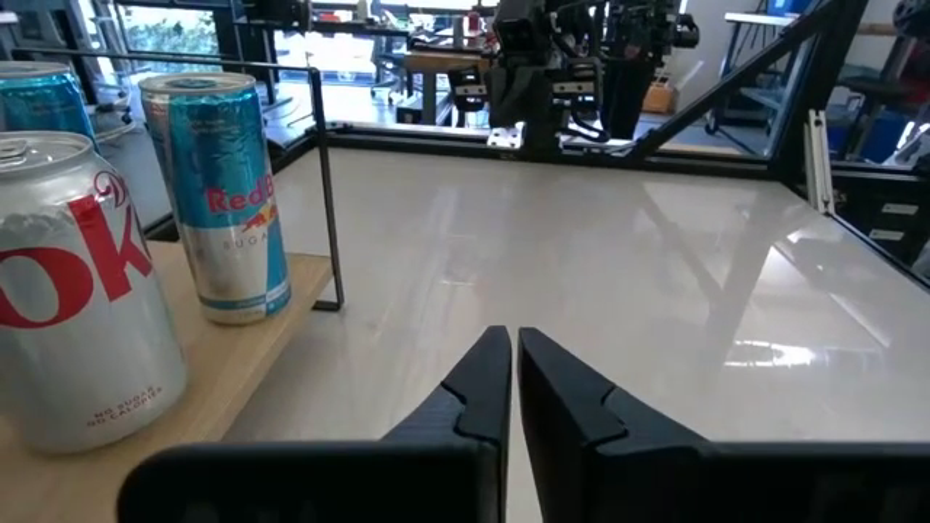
If a horizontal line sweeps up the photo from its bottom edge, which would it touch first, the silver Coke can @ x=73, y=284 or the blue Red Bull can @ x=227, y=196?
A: the silver Coke can
B: the blue Red Bull can
A

Moving straight from the camera at a steady speed, which of the silver Coke can @ x=73, y=284 or the blue Red Bull can @ x=227, y=196 would be reached later?
A: the blue Red Bull can
B: the silver Coke can
A

If something struck the silver Coke can @ x=73, y=284 on its right as seen in the photo, would the silver Coke can @ x=73, y=284 move toward the edge or the middle of the frame?
A: the edge
B: the middle
A

If you scatter-plot the objects' pixel coordinates on matplotlib's default y-up axes without inverting them, which of the blue Red Bull can @ x=227, y=196 or the silver Coke can @ x=73, y=284 is plotted lower?
A: the blue Red Bull can
B: the silver Coke can
A

After turning this image 90 degrees to the right, is the blue Red Bull can @ x=227, y=196 in the top or bottom half?
A: bottom
B: top
B

